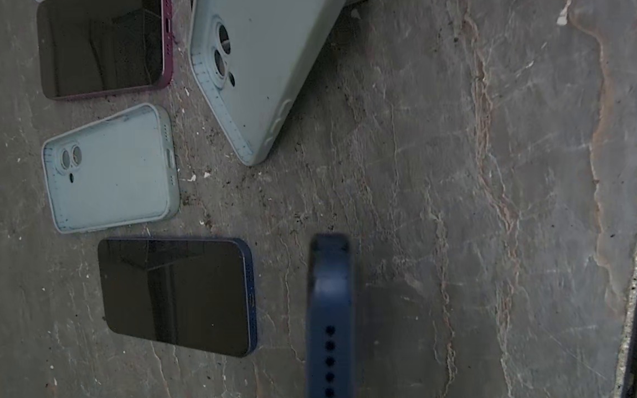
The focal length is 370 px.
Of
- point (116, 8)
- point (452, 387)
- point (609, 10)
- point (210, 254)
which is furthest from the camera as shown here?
point (116, 8)

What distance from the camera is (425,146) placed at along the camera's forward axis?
0.175 metres

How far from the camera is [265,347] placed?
22.8cm

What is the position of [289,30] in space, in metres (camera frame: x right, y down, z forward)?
(-0.011, -0.063, 0.157)

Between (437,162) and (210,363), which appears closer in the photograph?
(437,162)

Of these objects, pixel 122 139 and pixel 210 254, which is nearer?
pixel 210 254

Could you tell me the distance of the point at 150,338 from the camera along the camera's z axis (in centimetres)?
27.2

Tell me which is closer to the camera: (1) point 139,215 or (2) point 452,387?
(2) point 452,387

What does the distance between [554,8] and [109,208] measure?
1.018ft

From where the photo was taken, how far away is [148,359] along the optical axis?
0.288 m

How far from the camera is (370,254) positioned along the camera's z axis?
190mm

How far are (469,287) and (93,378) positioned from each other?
0.336 metres

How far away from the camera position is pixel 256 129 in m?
0.200

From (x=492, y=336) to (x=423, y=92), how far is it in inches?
4.28

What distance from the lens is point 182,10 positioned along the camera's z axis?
25.4 centimetres

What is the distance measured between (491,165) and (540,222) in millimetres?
30

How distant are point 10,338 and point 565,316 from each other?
20.42 inches

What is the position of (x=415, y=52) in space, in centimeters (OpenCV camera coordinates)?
(4.5, -6.2, 17.6)

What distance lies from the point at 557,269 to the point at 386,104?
0.102m

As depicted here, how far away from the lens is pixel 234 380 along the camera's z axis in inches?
9.56

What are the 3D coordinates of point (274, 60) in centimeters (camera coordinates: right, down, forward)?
(-1.9, -5.7, 17.1)

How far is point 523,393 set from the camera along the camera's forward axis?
155mm

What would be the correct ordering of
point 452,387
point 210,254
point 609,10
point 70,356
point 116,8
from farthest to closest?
point 70,356 → point 116,8 → point 210,254 → point 452,387 → point 609,10
